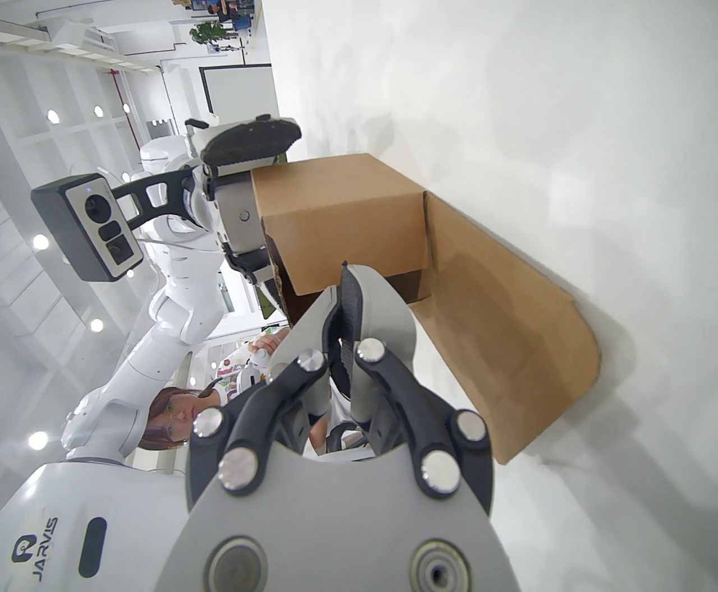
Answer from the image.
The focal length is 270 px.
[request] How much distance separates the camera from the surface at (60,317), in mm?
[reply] 3912 millimeters
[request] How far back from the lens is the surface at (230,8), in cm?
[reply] 411.2 centimeters
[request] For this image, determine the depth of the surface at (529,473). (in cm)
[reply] 10.7 centimeters
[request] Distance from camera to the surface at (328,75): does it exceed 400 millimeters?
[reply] no
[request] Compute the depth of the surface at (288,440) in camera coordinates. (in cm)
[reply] 7.4 centimeters
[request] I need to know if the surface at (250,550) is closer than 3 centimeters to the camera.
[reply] no
